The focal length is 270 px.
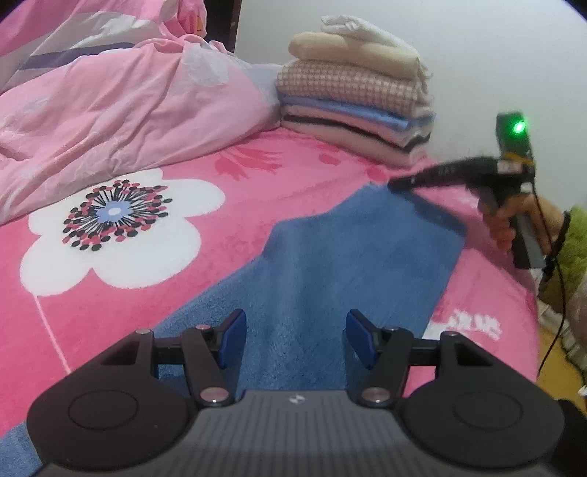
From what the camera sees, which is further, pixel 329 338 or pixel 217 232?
pixel 217 232

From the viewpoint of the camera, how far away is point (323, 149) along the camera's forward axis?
0.479 m

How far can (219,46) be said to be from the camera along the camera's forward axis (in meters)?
0.576

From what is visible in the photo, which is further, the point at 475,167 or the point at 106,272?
the point at 475,167

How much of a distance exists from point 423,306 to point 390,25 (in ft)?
4.672

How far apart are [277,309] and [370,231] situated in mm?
136

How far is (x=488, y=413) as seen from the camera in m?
0.044

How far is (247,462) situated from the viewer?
0.129ft

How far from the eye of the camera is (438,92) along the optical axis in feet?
3.296

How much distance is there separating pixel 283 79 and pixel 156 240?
16.93 inches

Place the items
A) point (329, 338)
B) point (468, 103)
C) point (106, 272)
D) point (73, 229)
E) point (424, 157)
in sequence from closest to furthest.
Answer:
point (329, 338) → point (106, 272) → point (73, 229) → point (424, 157) → point (468, 103)

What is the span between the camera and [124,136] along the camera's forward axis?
0.983ft

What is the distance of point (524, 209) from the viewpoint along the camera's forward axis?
8.83 inches

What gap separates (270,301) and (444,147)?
1.312 metres

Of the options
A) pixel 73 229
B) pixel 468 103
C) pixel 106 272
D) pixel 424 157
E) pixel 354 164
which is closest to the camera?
pixel 106 272

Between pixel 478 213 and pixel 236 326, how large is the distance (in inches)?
16.71

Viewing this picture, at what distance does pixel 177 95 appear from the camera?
0.350 m

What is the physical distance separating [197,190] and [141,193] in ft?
0.234

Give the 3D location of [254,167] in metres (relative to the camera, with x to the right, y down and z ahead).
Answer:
(-0.058, -0.118, 0.373)

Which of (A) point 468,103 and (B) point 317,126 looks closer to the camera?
(B) point 317,126

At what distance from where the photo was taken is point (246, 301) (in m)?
0.177

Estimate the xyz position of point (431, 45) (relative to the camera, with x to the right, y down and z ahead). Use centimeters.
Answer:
(63.6, -96.6, 89.7)

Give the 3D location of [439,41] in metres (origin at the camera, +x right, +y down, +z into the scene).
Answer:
(0.671, -0.978, 0.862)
